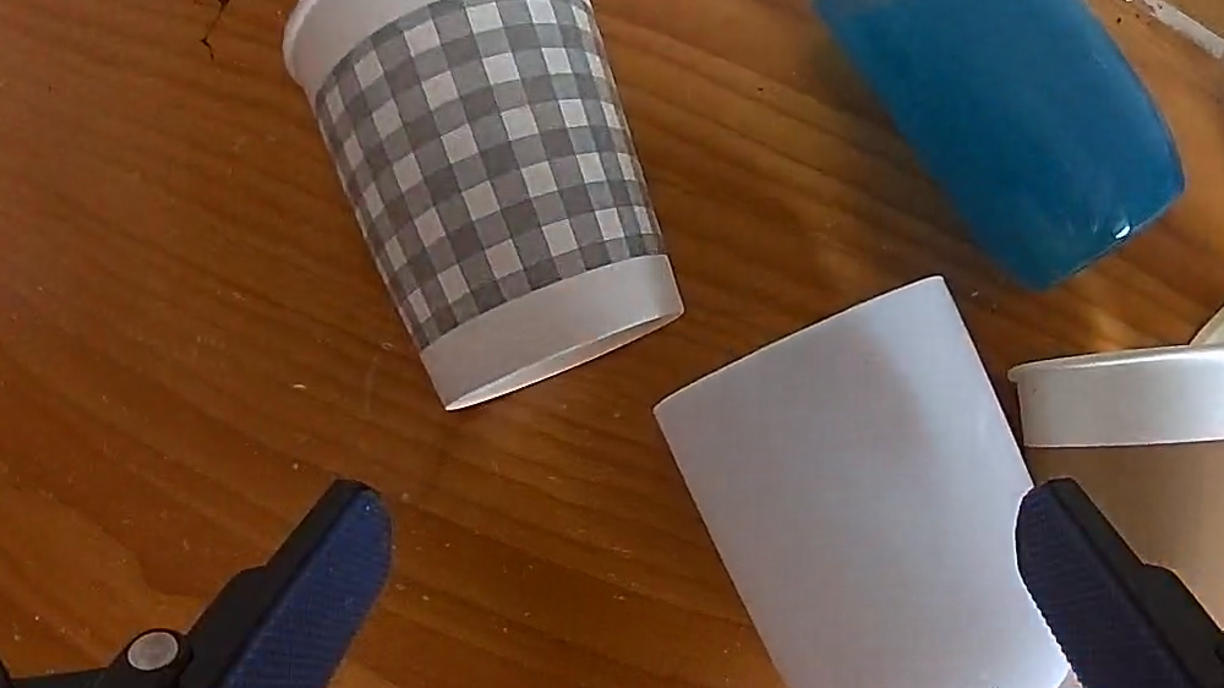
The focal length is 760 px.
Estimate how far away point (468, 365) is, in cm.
12.6
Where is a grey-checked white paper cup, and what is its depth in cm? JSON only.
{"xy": [482, 152], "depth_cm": 12.4}
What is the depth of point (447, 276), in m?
0.124
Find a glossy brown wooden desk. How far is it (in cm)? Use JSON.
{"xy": [85, 385], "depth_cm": 14.5}
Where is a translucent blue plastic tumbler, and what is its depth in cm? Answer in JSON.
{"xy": [1003, 78], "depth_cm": 16.9}
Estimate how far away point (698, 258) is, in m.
0.189
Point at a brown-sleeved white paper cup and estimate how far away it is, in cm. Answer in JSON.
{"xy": [1162, 470], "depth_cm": 12.6}
